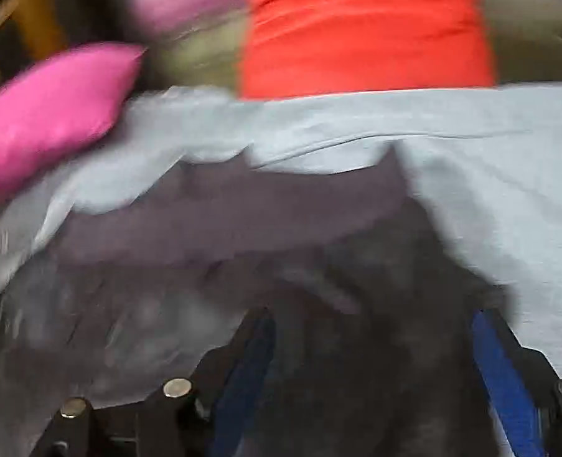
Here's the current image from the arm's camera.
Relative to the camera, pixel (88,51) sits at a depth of 593 mm.
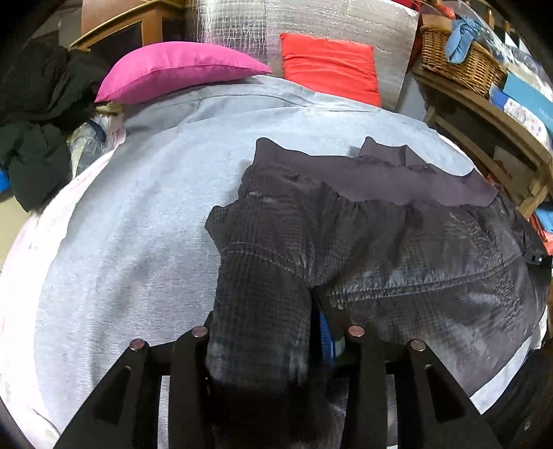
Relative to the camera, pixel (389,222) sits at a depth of 170 mm.
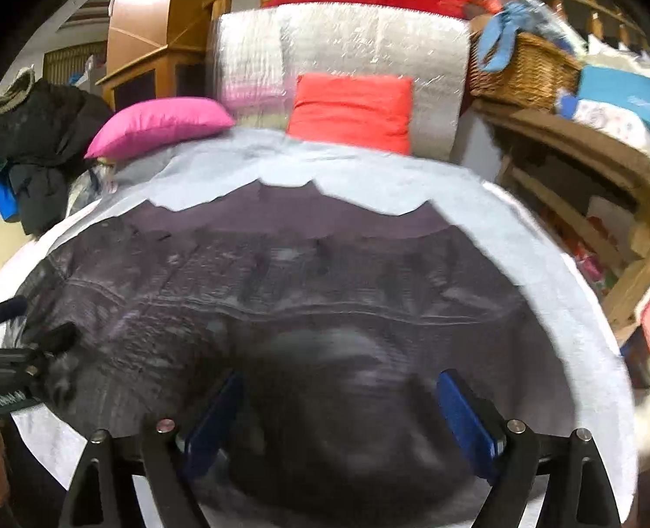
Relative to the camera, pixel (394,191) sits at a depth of 449 mm.
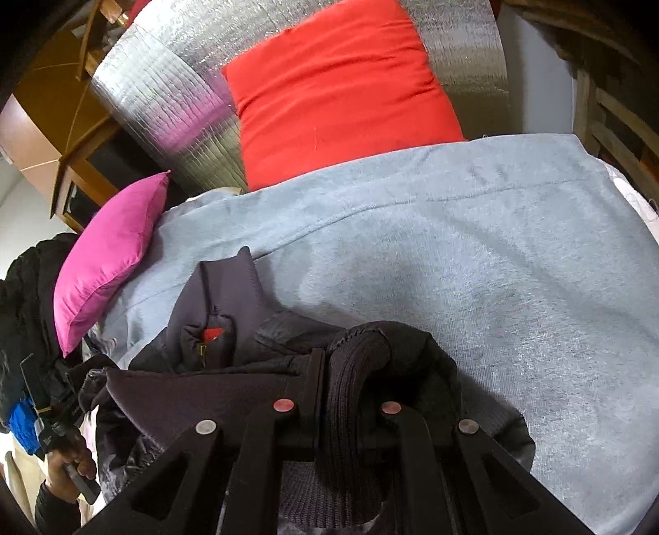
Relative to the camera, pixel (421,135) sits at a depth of 308 mm.
